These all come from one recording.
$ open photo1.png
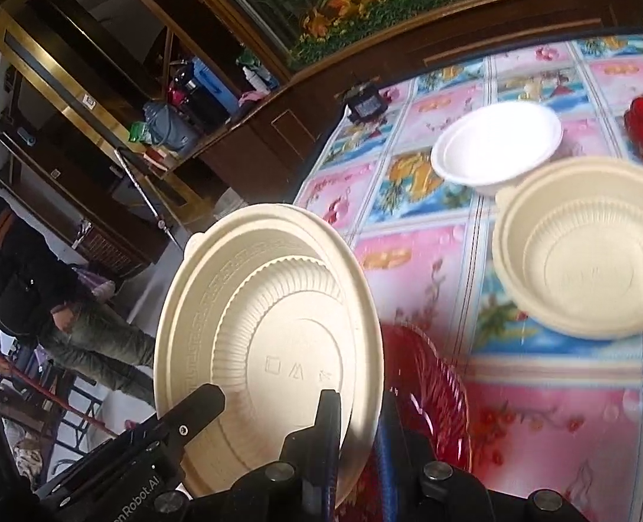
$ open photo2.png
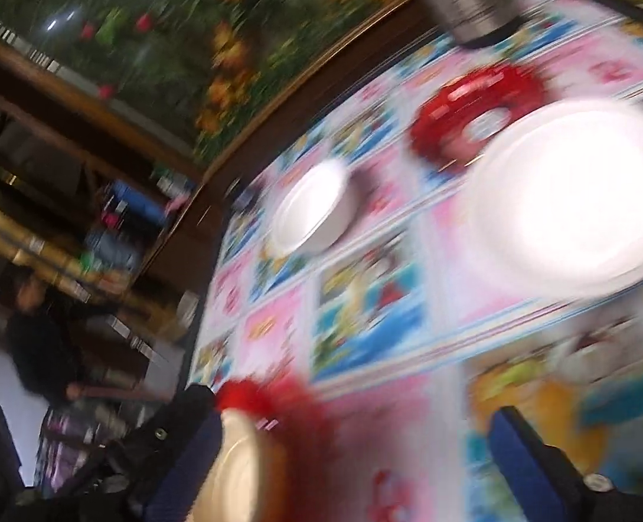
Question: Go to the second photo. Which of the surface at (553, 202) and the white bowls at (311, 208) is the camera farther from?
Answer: The white bowls at (311, 208).

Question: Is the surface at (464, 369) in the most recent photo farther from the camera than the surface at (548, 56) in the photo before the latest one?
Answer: No.

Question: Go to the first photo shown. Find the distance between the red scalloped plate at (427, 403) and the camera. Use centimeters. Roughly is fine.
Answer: Approx. 18 cm.

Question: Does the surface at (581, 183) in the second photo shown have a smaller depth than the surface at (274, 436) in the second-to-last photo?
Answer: No.

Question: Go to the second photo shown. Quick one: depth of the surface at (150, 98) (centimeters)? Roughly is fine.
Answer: Approx. 136 cm.

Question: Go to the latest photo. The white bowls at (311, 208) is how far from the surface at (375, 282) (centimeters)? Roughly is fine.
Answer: Approx. 17 cm.

